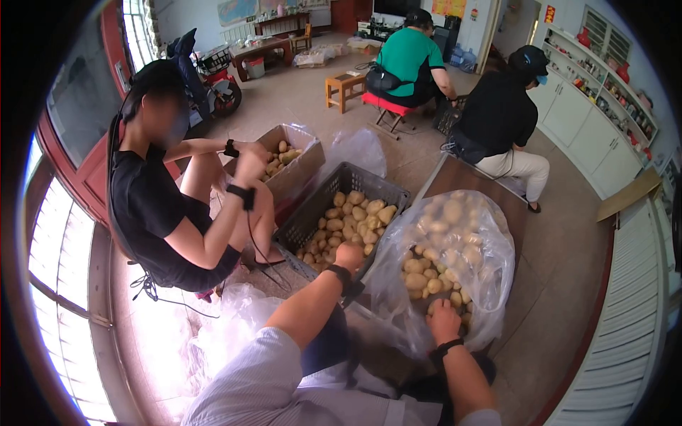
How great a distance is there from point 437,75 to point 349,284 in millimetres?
1344

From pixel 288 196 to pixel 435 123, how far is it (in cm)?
141.9

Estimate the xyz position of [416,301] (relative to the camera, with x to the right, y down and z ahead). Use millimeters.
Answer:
(194, 257, 664)

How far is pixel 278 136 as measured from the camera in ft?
3.416

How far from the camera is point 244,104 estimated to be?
200.2cm

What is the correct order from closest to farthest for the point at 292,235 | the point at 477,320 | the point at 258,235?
the point at 477,320 → the point at 258,235 → the point at 292,235

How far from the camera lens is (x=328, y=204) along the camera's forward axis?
1.015 metres

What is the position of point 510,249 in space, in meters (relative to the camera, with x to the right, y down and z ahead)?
(0.506, 0.087, 0.589)

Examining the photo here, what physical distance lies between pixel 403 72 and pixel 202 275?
4.846 ft

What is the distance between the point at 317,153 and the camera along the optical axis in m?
0.942

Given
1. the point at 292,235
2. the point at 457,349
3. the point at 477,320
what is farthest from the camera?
the point at 292,235

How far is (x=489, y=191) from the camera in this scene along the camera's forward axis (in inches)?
38.48

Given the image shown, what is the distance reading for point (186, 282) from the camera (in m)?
0.559

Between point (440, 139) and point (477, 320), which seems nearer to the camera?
point (477, 320)

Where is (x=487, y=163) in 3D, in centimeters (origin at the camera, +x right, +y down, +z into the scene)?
(72.4, -33.3, 102.7)

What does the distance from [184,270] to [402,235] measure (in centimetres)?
73.7

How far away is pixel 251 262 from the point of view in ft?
3.149

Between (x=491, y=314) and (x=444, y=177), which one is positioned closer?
(x=491, y=314)

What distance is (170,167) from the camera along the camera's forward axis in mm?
1033

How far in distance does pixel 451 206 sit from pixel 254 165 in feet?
2.270

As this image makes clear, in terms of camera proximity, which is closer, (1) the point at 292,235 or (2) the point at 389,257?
(2) the point at 389,257

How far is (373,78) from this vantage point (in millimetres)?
1181

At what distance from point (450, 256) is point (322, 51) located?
3.192 m
